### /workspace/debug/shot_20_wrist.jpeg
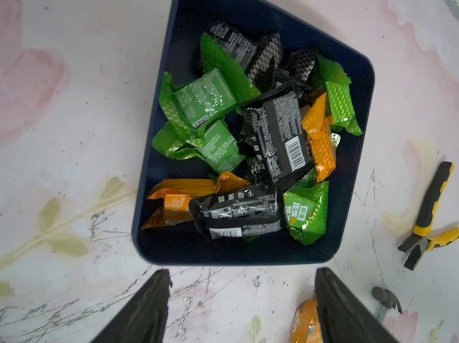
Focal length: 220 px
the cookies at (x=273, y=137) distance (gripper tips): 4.0 inches.
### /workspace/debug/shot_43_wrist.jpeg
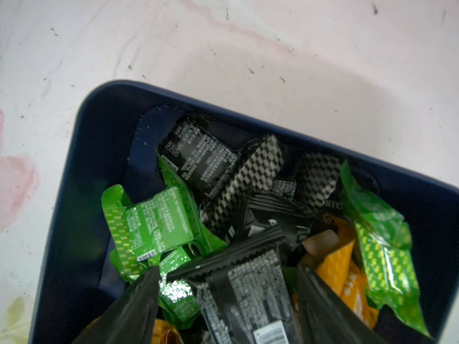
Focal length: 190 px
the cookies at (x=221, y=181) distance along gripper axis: 1.4 inches.
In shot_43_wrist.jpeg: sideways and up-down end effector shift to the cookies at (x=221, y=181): Left by 0.2 inches and up by 1.2 inches.
